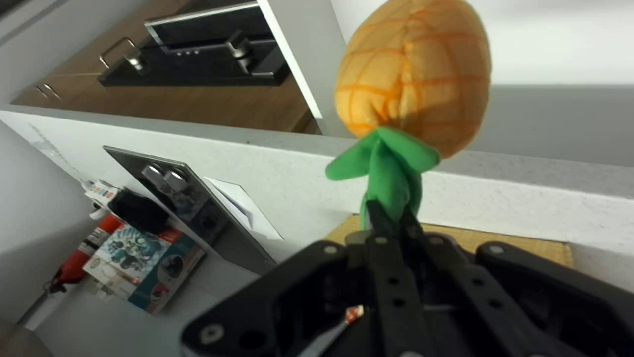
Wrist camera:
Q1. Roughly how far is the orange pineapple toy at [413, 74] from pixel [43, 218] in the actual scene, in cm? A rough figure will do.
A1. about 168 centimetres

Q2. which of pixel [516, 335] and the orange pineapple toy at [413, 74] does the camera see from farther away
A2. the orange pineapple toy at [413, 74]

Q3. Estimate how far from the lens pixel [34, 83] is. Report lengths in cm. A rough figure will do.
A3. about 128 centimetres

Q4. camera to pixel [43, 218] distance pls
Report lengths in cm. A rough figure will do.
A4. about 140 centimetres

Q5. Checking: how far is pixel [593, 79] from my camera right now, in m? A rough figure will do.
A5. about 0.34 metres

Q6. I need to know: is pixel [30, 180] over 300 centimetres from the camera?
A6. no

